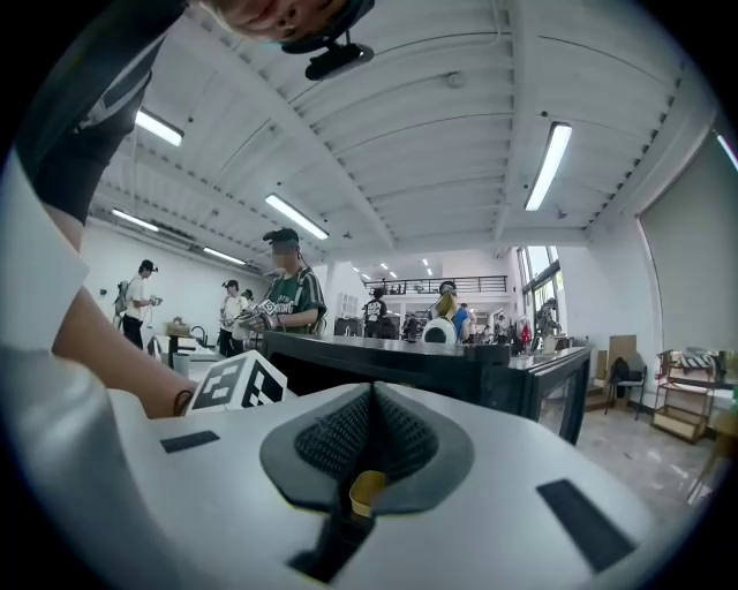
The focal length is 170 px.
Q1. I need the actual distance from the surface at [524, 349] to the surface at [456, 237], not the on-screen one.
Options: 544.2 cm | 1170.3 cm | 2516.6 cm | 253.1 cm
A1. 544.2 cm

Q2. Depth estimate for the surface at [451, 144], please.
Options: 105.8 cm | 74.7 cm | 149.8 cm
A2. 149.8 cm

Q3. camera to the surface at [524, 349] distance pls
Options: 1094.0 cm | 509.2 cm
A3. 509.2 cm

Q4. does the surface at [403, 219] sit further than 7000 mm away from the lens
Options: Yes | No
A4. No

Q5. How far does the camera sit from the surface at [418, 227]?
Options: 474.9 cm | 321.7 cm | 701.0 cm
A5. 321.7 cm

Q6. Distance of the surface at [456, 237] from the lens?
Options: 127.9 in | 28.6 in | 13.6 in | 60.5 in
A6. 127.9 in

